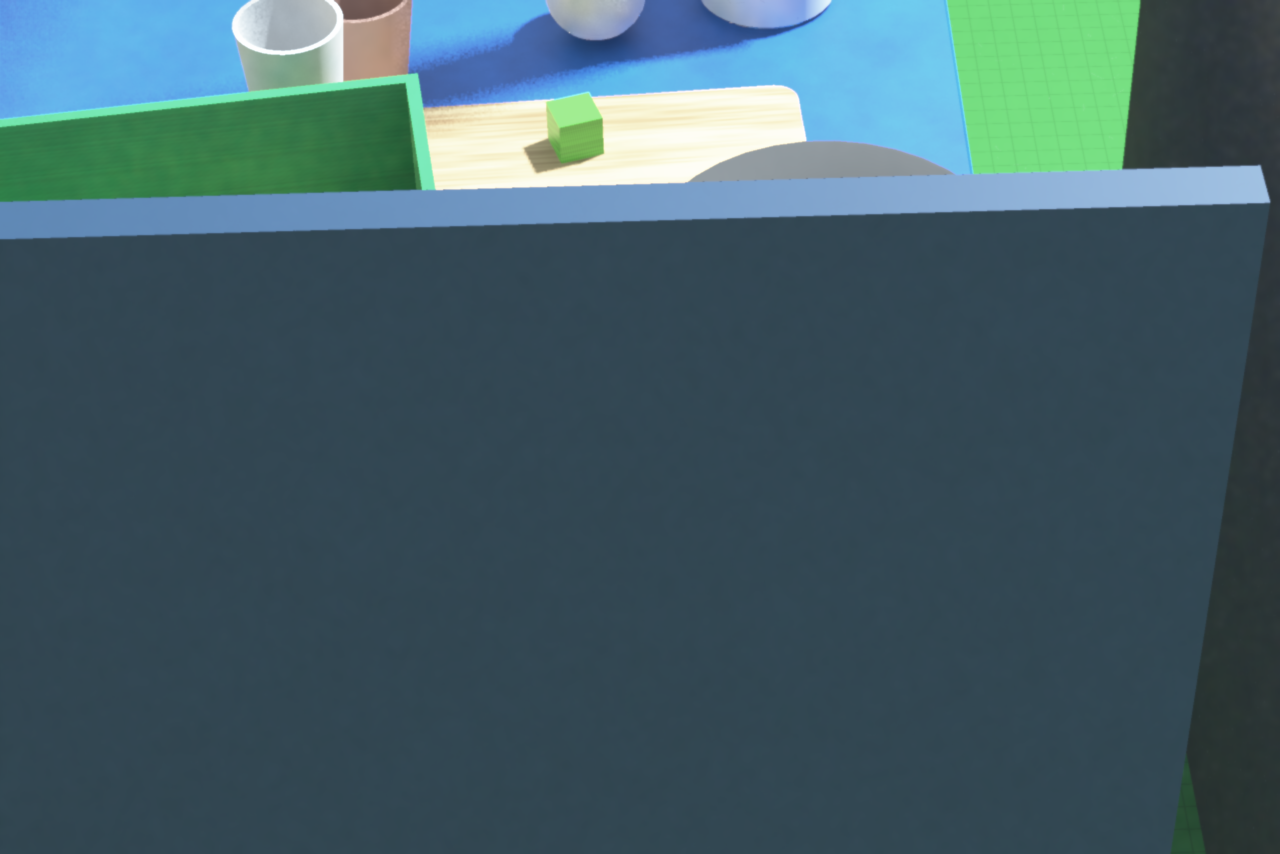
What's the camera depth reading for the cube at pixel <575, 127>, in m? No need to be exact. Answer: Approx. 1.8m.
Let me check the distance from the cube at pixel <575, 127> to the point at <290, 67>. (in m) No need to be exact. Answer: Approx. 0.2m.
Of the point at <1125, 263> and the point at <557, 141>, which sits deeper in the scene? Answer: The point at <557, 141>.
The point at <16, 145> or the point at <746, 575>: which one is nearer the camera? Answer: The point at <746, 575>.
Estimate the distance between the camera and the point at <59, 403>. (in m) No need to be exact. Answer: Approx. 1.0m.
Please report the distance between the lens and the point at <883, 178>. (in m) No need to be exact. Answer: Approx. 1.0m.
Distance of the point at <16, 145> relative to the point at <59, 403>, in m? No need to be exact. Answer: Approx. 0.7m.
